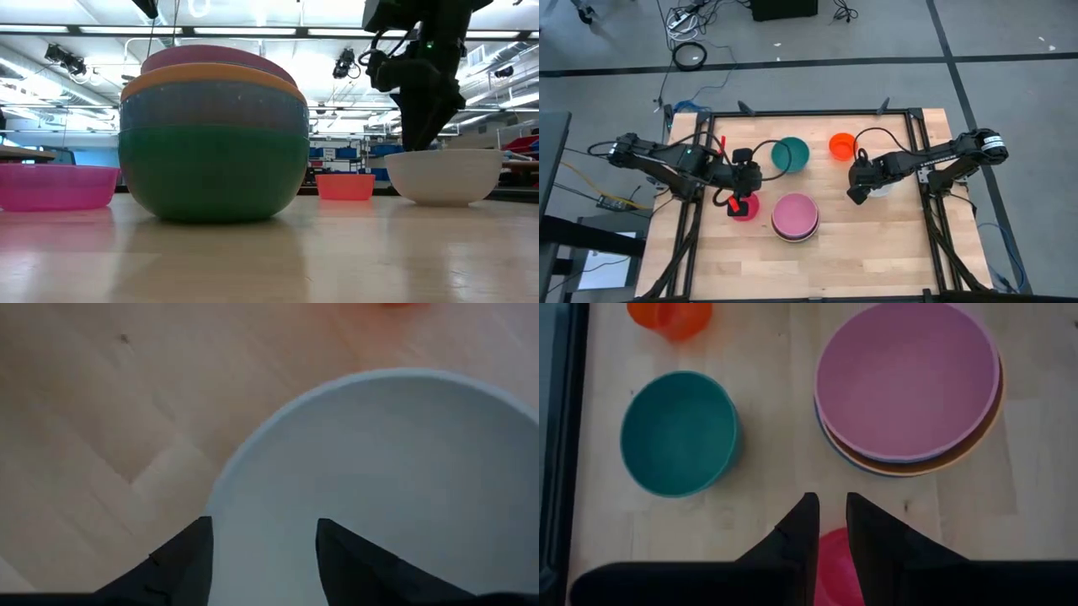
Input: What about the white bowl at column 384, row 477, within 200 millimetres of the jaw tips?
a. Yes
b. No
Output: a. Yes
